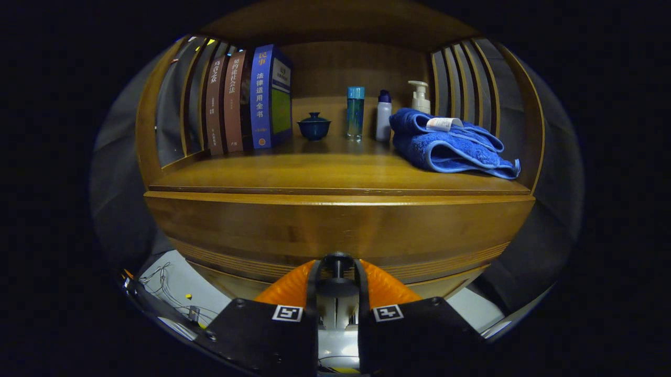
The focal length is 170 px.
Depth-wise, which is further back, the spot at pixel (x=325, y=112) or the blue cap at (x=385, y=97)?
the spot at pixel (x=325, y=112)
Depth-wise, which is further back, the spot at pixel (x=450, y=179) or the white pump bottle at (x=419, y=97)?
the white pump bottle at (x=419, y=97)
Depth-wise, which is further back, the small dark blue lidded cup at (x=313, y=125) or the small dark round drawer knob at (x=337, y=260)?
the small dark blue lidded cup
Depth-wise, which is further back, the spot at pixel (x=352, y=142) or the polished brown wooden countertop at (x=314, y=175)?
the spot at pixel (x=352, y=142)
